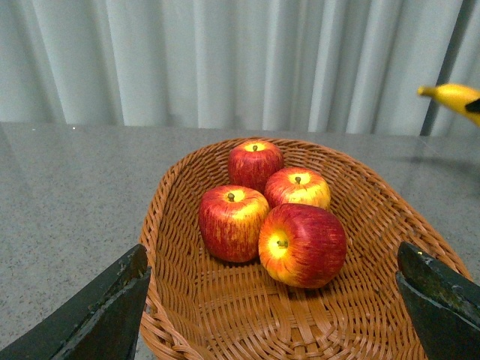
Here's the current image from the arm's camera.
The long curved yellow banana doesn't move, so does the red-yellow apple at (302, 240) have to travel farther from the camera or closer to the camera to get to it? Farther.
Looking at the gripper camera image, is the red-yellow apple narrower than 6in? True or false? True.
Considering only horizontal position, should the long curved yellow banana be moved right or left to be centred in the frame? Left.
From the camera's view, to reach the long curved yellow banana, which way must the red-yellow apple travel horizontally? Right.
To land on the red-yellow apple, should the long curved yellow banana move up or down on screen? Down.
